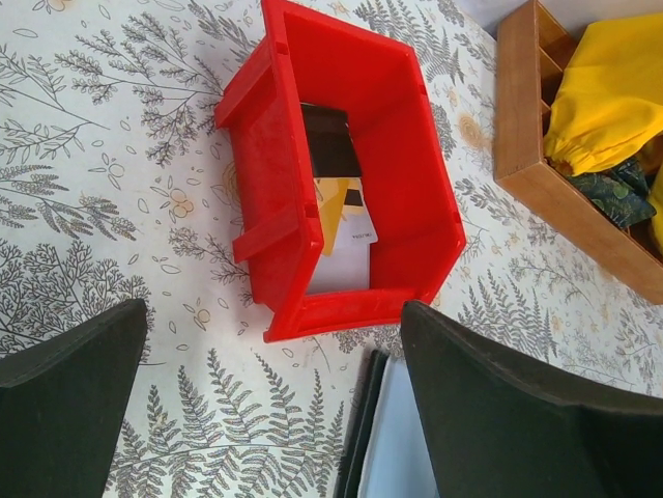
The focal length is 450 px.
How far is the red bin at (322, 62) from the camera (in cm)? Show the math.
Actual span ≈ 12.8 cm
Edges: (237, 176), (438, 143)
Span in the image = √((438 − 237)² + (176 − 143)²) = 204 px
Distance = focal length × actual span / span in the image = 450 × 12.8 / 204 = 28.2 cm
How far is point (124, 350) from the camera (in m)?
0.129
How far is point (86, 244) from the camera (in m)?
0.227
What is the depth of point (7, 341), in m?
0.197
